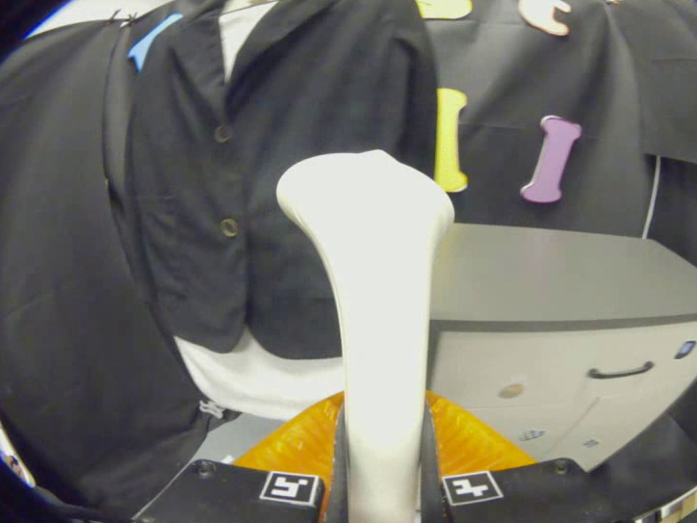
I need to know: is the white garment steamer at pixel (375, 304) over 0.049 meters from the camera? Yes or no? yes
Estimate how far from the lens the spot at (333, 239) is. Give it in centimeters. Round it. approximately 13 centimeters
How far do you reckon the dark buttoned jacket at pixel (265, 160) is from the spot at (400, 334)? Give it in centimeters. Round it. approximately 20 centimeters
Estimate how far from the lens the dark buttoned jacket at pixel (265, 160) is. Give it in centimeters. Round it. approximately 24 centimeters
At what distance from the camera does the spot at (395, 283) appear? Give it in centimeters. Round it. approximately 12 centimeters
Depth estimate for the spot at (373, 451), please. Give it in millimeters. approximately 90 millimeters
